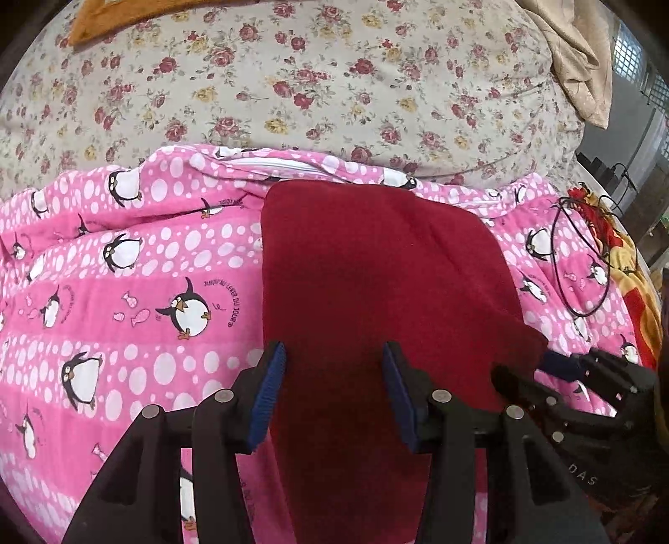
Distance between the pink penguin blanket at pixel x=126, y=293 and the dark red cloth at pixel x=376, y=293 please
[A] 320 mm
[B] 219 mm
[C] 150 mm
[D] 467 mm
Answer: [B]
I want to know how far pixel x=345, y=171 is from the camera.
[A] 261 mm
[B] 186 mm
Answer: [A]
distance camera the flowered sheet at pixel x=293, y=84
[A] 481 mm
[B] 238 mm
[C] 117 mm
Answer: [B]
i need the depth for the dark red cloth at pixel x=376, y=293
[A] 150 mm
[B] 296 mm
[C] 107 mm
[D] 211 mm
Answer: [A]
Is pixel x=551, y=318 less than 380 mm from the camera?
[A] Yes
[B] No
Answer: [A]
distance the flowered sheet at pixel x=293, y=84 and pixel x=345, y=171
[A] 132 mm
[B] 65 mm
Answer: [A]
